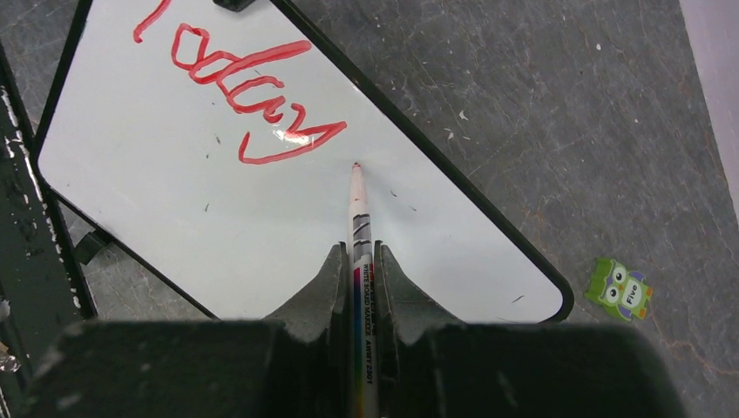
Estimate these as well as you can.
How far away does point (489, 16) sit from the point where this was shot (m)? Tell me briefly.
Its depth is about 0.389 m.
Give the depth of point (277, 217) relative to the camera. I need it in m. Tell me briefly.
I'd say 0.223 m.
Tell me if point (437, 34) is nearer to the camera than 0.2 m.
No.
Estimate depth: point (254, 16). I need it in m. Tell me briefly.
I'd say 0.171 m.
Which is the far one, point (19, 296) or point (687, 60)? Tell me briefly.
Looks like point (687, 60).
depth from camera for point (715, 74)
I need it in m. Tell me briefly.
Depth: 0.484 m.
